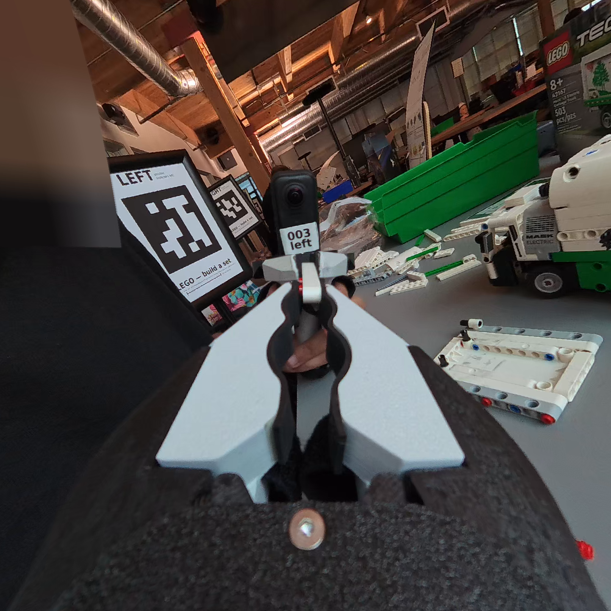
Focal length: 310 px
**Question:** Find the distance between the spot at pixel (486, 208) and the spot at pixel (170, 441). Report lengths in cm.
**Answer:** The distance is about 61.0 cm.

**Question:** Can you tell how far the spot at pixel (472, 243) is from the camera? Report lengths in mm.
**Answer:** About 424 mm from the camera.

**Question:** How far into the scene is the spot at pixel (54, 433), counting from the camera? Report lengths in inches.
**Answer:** The depth is 7.6 in.

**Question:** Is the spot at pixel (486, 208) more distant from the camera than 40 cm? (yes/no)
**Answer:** Yes.

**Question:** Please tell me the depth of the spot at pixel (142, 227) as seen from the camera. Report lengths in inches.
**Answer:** 22.9 in.

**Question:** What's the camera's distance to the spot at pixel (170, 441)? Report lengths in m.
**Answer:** Somewhere near 0.067 m.

